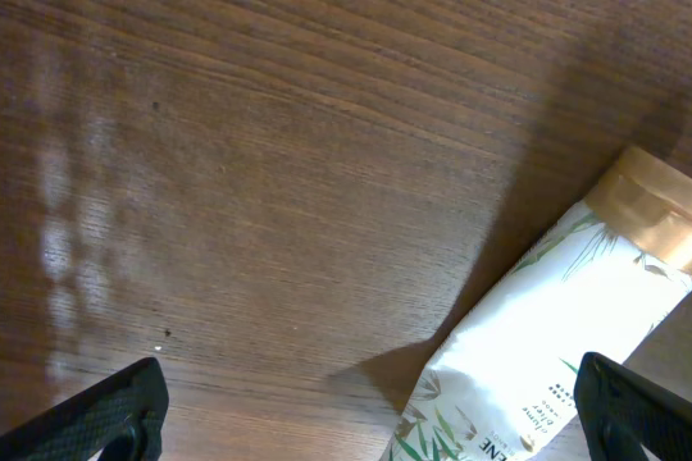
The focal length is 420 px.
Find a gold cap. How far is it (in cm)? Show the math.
Pixel: (682, 223)
Edges: (645, 252), (689, 178)
Size in the image = sqrt((689 - 645)^2 + (252 - 178)^2) = 86 px
Physical size: about 2.7 cm
Depth = focal length * physical size / size in the image = 420 * 2.7 / 86 = 13.2 cm
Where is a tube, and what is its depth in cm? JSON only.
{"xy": [605, 275], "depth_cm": 15.0}
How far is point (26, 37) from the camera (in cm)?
14.5
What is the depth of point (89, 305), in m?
0.197
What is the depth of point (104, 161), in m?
0.166
